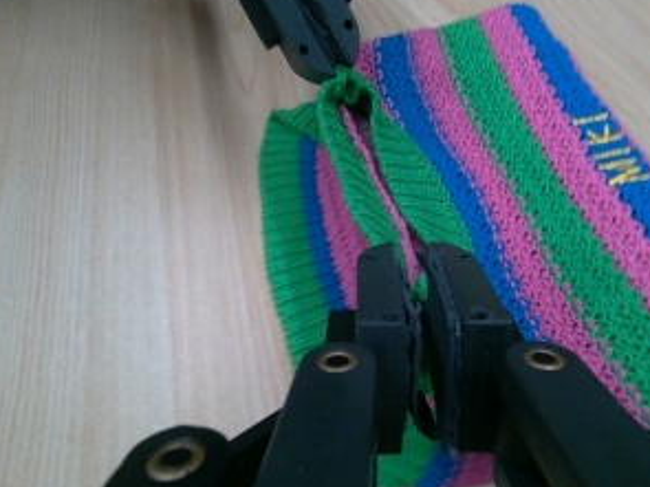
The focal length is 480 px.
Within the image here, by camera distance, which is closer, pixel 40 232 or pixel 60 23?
pixel 40 232

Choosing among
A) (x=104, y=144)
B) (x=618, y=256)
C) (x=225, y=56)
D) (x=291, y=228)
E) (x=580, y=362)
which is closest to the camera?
(x=580, y=362)

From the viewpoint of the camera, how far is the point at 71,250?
190mm

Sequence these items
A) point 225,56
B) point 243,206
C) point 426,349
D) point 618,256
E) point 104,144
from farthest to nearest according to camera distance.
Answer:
point 225,56, point 104,144, point 243,206, point 618,256, point 426,349

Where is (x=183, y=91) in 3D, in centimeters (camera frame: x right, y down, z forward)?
(-6.4, -7.0, 23.0)

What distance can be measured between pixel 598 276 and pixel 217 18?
222 mm

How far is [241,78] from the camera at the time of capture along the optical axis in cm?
23.1

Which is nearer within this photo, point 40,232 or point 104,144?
point 40,232

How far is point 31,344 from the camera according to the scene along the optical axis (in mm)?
171

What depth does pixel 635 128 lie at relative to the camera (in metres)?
0.198

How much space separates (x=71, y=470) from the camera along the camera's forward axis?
148 millimetres

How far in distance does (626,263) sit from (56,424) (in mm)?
185

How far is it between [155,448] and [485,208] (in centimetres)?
13.1

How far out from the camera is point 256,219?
188mm

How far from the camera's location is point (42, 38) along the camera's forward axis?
10.16 inches

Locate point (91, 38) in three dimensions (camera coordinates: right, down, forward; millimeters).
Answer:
(-117, -104, 255)

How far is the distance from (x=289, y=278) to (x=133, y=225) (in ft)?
0.231

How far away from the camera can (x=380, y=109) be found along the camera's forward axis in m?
0.165

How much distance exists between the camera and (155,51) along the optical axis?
0.246 m

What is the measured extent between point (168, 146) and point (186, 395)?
10.8 cm

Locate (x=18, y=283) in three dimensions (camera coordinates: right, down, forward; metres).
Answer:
(-0.110, 0.014, 0.184)

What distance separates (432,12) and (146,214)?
178mm
